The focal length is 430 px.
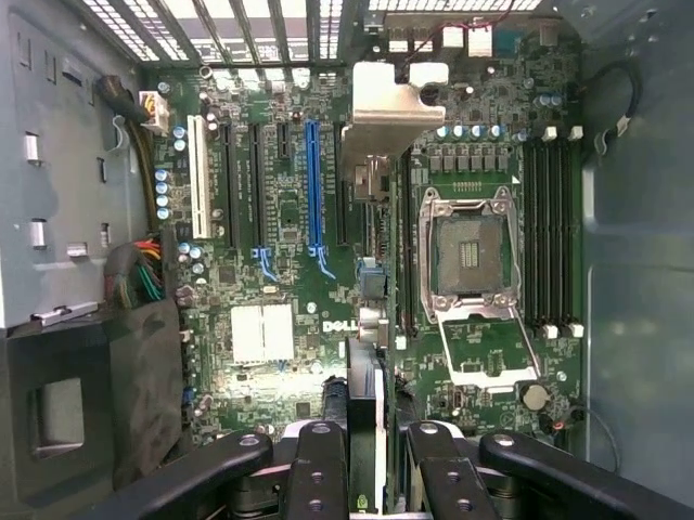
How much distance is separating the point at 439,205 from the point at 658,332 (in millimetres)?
160

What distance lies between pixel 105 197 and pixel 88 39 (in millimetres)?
88

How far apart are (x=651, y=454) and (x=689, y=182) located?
0.553 ft

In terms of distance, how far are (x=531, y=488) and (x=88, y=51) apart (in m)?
0.291

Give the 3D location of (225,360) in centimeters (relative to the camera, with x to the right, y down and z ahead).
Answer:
(-9.0, 7.1, 31.8)

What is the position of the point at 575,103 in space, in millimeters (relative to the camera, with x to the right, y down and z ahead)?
(175, -123, 323)

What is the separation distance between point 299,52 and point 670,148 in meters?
0.237

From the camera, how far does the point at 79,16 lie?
229 millimetres

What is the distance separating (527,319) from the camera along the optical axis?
326 millimetres

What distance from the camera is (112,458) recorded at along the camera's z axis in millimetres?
202

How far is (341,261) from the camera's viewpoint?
0.319 m

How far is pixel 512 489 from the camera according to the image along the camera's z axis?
0.094 meters

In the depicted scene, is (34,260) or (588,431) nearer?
(34,260)

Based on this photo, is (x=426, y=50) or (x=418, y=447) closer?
(x=418, y=447)

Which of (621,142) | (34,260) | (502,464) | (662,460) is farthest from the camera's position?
(621,142)

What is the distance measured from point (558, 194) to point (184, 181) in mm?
280

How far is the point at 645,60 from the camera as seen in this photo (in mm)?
260

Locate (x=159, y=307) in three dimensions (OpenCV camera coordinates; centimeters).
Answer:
(-11.6, 2.6, 26.5)

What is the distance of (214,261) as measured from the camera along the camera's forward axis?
31.3 cm

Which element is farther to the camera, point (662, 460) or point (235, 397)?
point (235, 397)

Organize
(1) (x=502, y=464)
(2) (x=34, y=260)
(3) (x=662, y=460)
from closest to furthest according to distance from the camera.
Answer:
1. (1) (x=502, y=464)
2. (2) (x=34, y=260)
3. (3) (x=662, y=460)

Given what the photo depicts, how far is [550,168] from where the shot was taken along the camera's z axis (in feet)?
1.058

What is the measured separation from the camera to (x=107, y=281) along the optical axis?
0.800 feet
